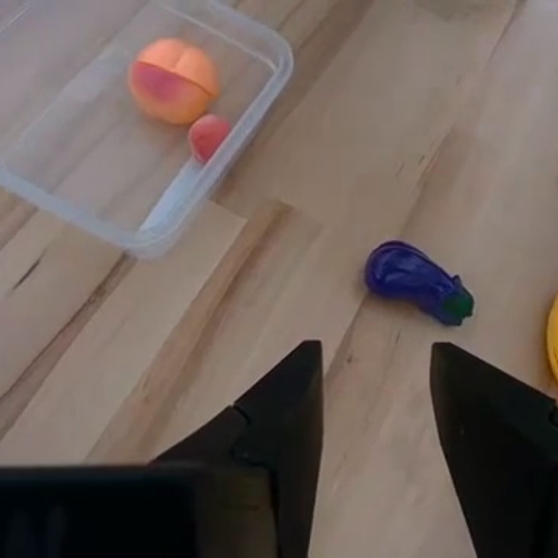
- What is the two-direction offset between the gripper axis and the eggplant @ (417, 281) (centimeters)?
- Right 4.1 cm, then down 4.9 cm.
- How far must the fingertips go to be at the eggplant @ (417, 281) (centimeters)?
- 20.8 cm.
